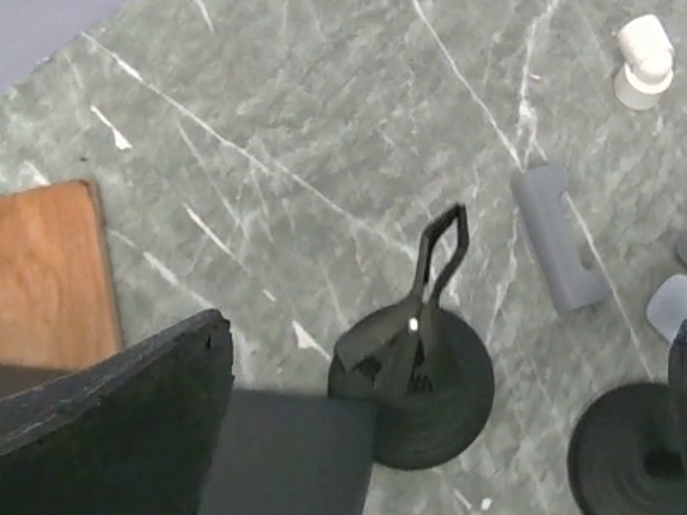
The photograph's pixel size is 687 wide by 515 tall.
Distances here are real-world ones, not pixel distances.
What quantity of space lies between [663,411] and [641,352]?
0.04 meters

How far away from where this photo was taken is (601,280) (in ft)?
1.61

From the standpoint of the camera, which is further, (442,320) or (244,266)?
(244,266)

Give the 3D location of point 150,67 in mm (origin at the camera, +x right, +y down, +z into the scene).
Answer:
(-139, -140, 578)

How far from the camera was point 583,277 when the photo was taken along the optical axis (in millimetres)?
491

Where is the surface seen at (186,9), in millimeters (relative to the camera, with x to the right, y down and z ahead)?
(-116, -189, 590)

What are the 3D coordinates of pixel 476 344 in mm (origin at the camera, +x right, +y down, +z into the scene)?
(91, 59, 496)

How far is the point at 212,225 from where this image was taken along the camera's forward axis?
21.34 inches

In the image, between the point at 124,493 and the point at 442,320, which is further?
the point at 442,320

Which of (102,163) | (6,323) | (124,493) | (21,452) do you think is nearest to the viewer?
(21,452)

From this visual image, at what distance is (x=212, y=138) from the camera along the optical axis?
56.0 centimetres

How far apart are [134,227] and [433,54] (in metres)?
0.25

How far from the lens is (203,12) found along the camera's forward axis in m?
0.59

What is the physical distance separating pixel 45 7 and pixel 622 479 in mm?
506

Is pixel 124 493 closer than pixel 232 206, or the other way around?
pixel 124 493

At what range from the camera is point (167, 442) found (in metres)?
0.13

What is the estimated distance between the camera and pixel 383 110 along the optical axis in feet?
1.82

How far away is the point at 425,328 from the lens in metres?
0.29

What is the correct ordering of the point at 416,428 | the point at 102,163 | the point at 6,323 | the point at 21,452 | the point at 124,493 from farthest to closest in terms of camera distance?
the point at 102,163 > the point at 6,323 > the point at 416,428 > the point at 124,493 > the point at 21,452

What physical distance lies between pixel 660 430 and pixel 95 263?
0.39 meters

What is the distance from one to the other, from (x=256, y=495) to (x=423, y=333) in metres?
0.09

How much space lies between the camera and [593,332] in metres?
0.50

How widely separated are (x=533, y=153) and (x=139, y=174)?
0.28 meters
